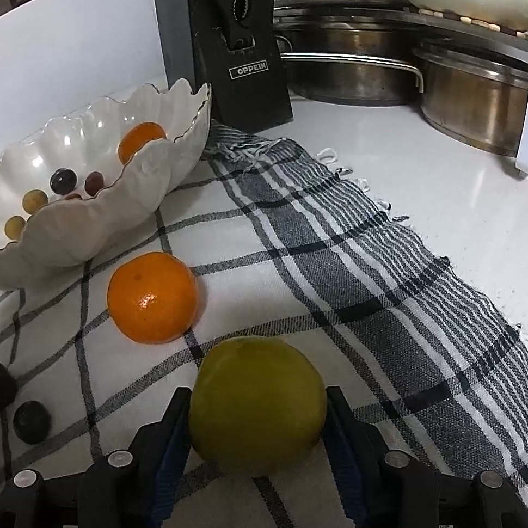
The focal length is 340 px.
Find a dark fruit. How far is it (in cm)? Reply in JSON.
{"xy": [30, 417], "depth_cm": 12.9}
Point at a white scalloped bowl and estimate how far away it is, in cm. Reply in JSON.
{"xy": [130, 198], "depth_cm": 17.2}
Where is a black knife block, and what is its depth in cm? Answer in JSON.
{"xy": [245, 71], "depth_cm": 26.7}
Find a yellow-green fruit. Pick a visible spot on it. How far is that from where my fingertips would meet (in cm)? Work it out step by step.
Where the fingertips would meet: pixel (260, 397), depth ≈ 12.9 cm
Yellow-green fruit: pixel (257, 407), depth ≈ 9.1 cm
Forward = object depth − fingertip depth = 9.1 − 12.9 = -3.8 cm
Right of the fingertips ≈ -0.1 cm
Down from the fingertips ≈ -0.8 cm
Distance = √(forward² + right² + down²) = √((-3.8)² + (-0.1)² + (-0.8)²) = 3.9 cm
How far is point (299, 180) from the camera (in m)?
0.235
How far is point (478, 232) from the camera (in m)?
0.181
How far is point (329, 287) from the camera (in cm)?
16.8
